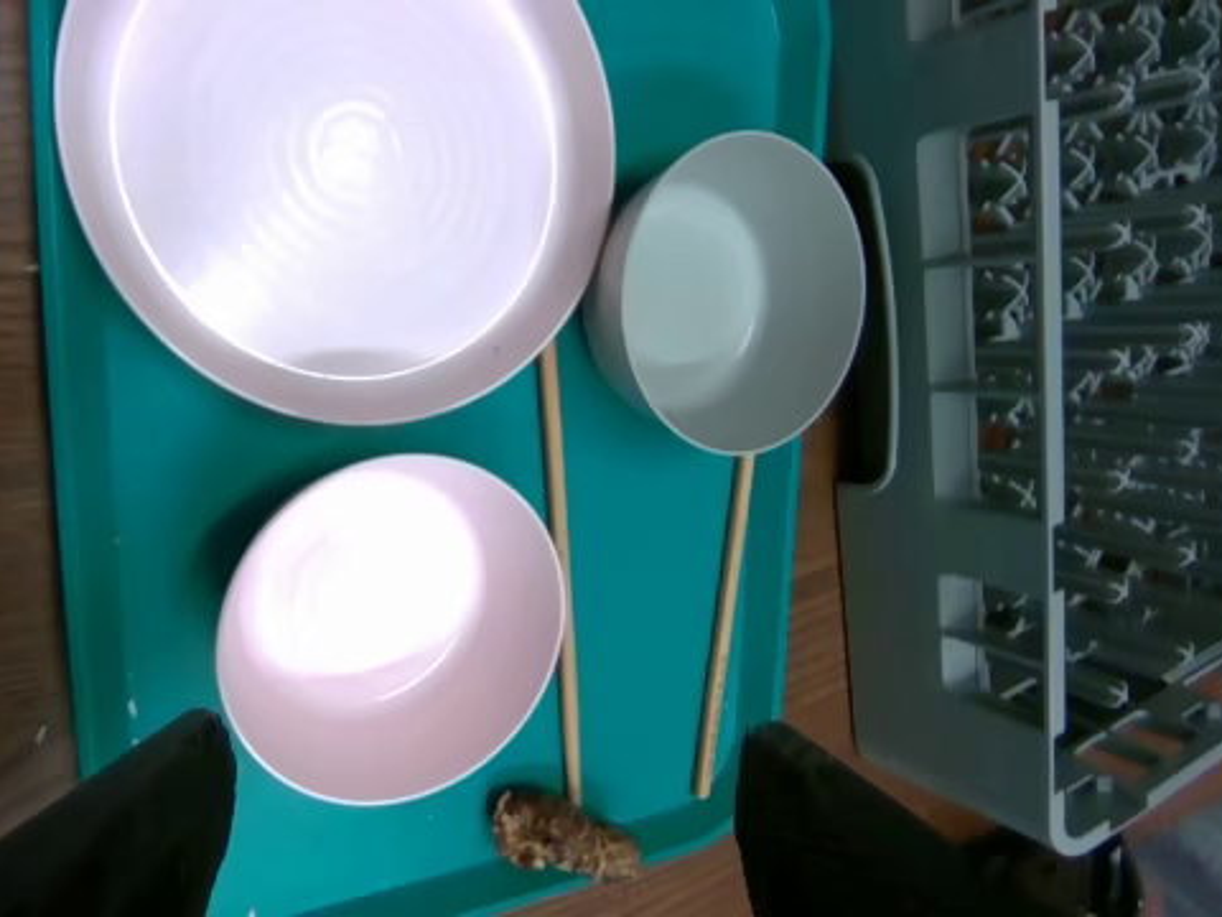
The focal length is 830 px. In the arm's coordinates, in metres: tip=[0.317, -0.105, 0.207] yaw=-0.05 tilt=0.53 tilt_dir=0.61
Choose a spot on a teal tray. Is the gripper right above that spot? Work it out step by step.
Teal tray: at (184, 462)
Spot straight below the gripper: (229, 475)
Offset right in the image ≈ -0.015 m
Offset up in the image ≈ 0.005 m
Image right, in the arm's axes = (cos(yaw), sin(yaw)) = (cos(-0.05), sin(-0.05)) = (0.999, -0.050)
Image up, in the arm's axes = (-sin(yaw), cos(yaw)) = (0.050, 0.999)
Move = offset right × image right + offset up × image up = -0.015 × (0.999, -0.050) + 0.005 × (0.050, 0.999) = (-0.015, 0.006) m
Goal = tip + move = (0.317, -0.105) + (-0.015, 0.006) = (0.302, -0.099) m
Length of the move = √((-0.015)² + 0.006²) = 0.016 m
Lined up (within 0.02 m)? 0.016 < 0.02, so yes
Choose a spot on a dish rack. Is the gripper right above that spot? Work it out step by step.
Dish rack: at (986, 551)
Spot straight below the gripper: (229, 475)
Offset right in the image ≈ 0.298 m
Offset up in the image ≈ -0.038 m
Image right, in the arm's axes = (cos(yaw), sin(yaw)) = (cos(-0.05), sin(-0.05)) = (0.999, -0.050)
Image up, in the arm's axes = (-sin(yaw), cos(yaw)) = (0.050, 0.999)
Move = offset right × image right + offset up × image up = 0.298 × (0.999, -0.050) + (-0.038) × (0.050, 0.999) = (0.296, -0.053) m
Goal = tip + move = (0.317, -0.105) + (0.296, -0.053) = (0.613, -0.158) m
Length of the move = √(0.296² + (-0.053)²) = 0.301 m
Lined up (within 0.02 m)? 0.301 ≥ 0.02, so no
